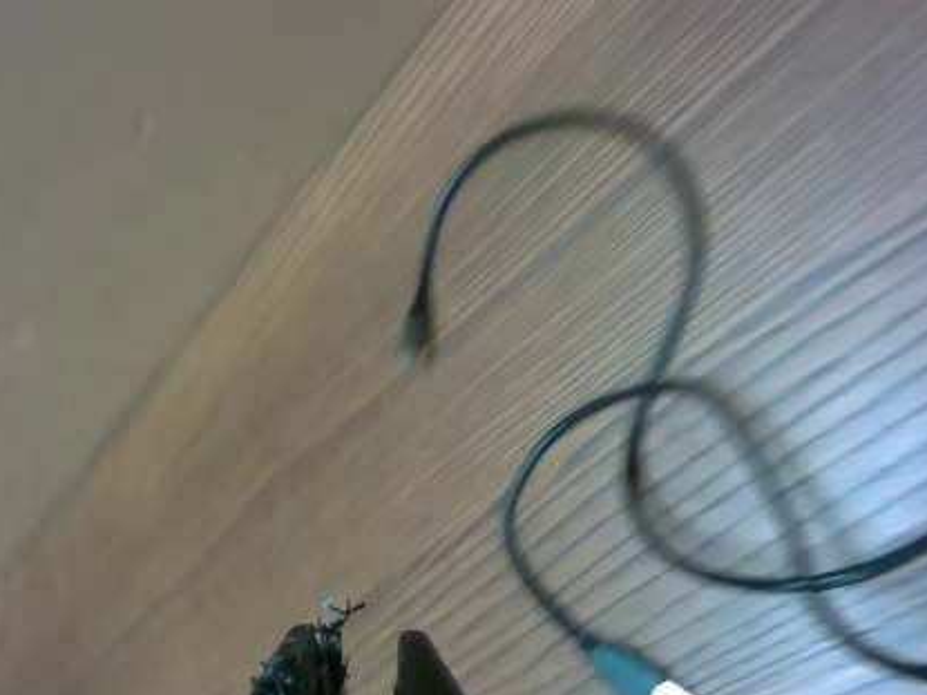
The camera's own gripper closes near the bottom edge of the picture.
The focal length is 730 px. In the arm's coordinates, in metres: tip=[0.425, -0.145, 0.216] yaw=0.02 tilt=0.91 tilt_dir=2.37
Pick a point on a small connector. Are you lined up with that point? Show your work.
Small connector: at (631, 673)
Spot straight below the gripper: (795, 578)
Gap right in the picture ≈ -0.064 m
Gap up in the picture ≈ -0.041 m
Picture right, in the arm's axes = (cos(yaw), sin(yaw)) = (cos(0.02), sin(0.02)) = (1.000, 0.020)
Picture up, in the arm's axes = (-sin(yaw), cos(yaw)) = (-0.020, 1.000)
Move = gap right × picture right + gap up × picture up = -0.064 × (1.000, 0.020) + (-0.041) × (-0.020, 1.000) = (-0.063, -0.042) m
Goal = tip + move = (0.425, -0.145) + (-0.063, -0.042) = (0.362, -0.187) m
Length of the move = √((-0.063)² + (-0.042)²) = 0.076 m
Lined up (within 0.02 m)? 0.076 ≥ 0.02, so no
